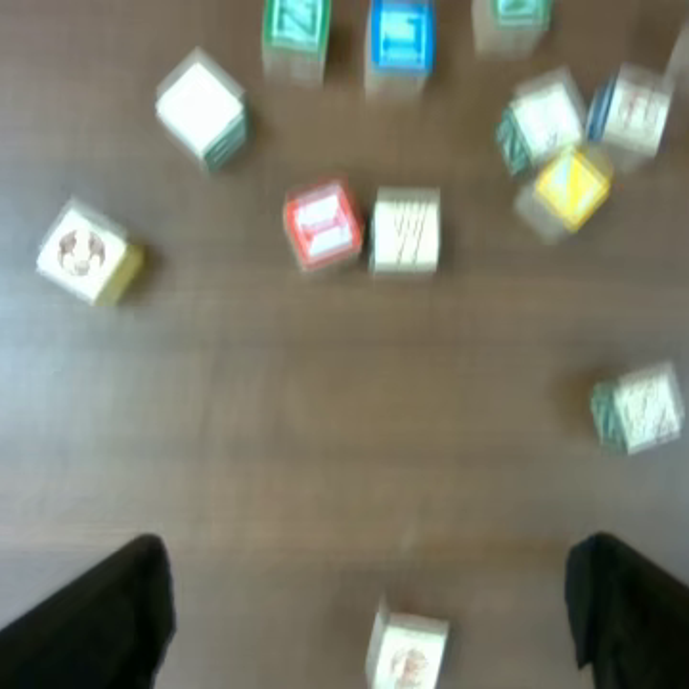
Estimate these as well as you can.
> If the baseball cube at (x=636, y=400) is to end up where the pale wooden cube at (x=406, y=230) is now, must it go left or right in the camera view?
left
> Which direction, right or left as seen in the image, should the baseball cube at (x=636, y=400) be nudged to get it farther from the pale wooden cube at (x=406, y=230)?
right
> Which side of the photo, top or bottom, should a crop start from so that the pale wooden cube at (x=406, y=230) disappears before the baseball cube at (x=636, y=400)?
top
